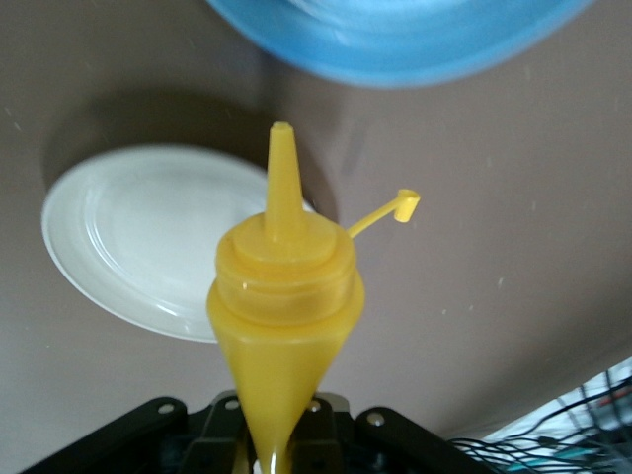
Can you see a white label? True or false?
False.
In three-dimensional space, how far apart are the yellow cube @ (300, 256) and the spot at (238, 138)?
I don't see any yellow cube in this image.
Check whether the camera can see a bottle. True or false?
True.
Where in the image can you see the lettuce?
No lettuce in view, so I can't say.
